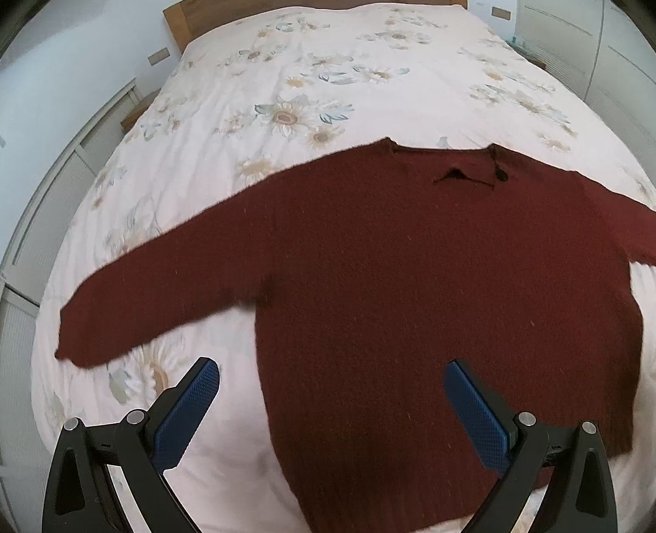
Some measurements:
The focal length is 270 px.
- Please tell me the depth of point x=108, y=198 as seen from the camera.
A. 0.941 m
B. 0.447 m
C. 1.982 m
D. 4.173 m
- B
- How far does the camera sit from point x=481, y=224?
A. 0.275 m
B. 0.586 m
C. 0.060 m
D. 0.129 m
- A
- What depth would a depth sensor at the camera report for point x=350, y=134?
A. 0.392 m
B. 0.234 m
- A
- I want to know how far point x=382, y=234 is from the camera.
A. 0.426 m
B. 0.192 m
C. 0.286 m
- C
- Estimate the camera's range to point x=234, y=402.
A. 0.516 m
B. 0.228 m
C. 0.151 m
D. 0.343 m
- B
